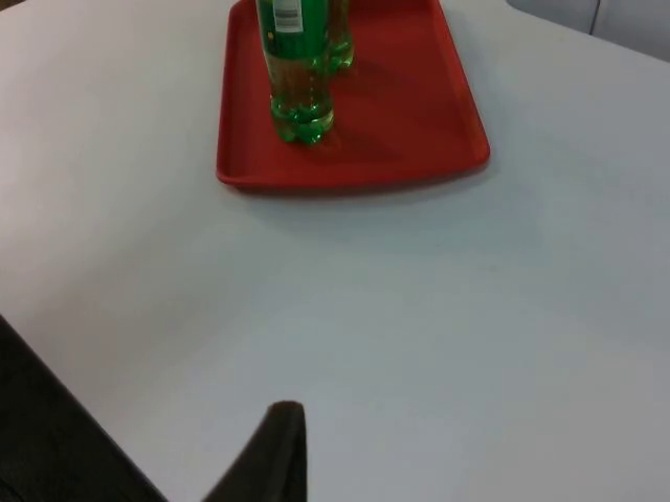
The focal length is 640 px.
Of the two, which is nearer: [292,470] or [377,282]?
[292,470]

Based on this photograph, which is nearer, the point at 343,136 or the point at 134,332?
the point at 134,332

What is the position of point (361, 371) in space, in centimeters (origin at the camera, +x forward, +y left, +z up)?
(45.4, -2.0, -7.3)

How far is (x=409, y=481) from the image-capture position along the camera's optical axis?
1.312ft

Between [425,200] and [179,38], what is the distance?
406mm

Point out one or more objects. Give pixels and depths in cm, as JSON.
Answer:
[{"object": "tray", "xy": [419, 116], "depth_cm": 64.5}]

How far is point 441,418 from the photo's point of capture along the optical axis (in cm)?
42.7

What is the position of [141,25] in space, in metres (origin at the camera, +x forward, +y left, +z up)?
(0.805, 0.240, 0.305)

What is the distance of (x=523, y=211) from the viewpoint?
0.55 m

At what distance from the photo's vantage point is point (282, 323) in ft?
1.59

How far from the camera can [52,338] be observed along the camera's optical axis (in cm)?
48.9

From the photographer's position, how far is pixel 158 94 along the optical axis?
70.1 cm

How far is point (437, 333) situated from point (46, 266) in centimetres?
32.8

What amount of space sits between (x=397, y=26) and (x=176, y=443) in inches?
22.01

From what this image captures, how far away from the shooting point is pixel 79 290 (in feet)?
1.71

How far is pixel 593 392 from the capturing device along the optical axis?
434mm

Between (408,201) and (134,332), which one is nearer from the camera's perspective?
(134,332)

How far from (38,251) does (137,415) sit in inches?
7.84
